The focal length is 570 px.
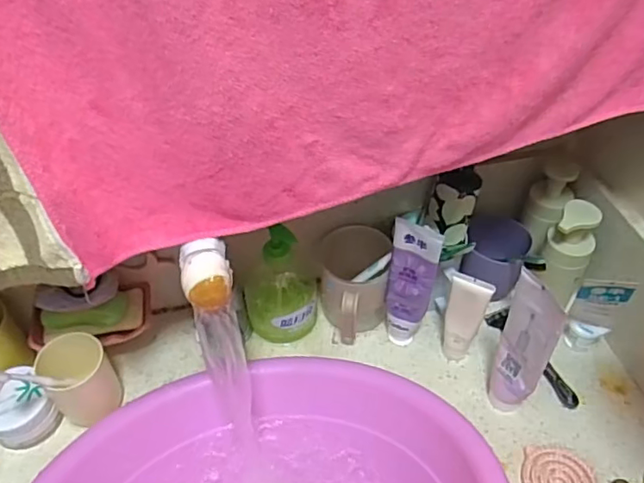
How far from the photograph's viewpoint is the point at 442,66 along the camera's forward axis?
411 mm

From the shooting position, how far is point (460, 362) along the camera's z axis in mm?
671

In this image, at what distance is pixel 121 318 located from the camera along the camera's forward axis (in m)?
0.636

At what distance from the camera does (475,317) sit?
2.016ft

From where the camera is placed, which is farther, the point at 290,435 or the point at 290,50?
the point at 290,435

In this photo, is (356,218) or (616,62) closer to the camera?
(616,62)

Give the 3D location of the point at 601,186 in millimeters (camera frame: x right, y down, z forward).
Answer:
(321, -63, 657)

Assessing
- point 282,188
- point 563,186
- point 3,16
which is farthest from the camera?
point 563,186

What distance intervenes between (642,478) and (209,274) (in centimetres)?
47.3

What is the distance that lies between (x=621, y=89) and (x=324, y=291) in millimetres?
369

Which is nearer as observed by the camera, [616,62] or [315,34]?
[315,34]

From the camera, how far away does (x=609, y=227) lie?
2.105 feet

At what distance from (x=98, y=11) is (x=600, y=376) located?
0.626 metres

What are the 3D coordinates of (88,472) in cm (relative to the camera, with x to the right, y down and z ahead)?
(-22.0, 21.7, 54.0)

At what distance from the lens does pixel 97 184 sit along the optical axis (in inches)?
16.95

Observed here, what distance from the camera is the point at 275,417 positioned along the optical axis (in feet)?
2.135

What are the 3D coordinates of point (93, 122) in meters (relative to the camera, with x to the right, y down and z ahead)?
(-0.159, -0.082, 0.398)

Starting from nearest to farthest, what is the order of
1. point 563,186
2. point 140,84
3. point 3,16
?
point 3,16, point 140,84, point 563,186

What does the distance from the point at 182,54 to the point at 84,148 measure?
113 millimetres

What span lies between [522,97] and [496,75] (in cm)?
3.5

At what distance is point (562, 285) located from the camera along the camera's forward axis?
0.651 metres

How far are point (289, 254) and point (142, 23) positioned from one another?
1.119 ft

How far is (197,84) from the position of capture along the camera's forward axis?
1.201 ft
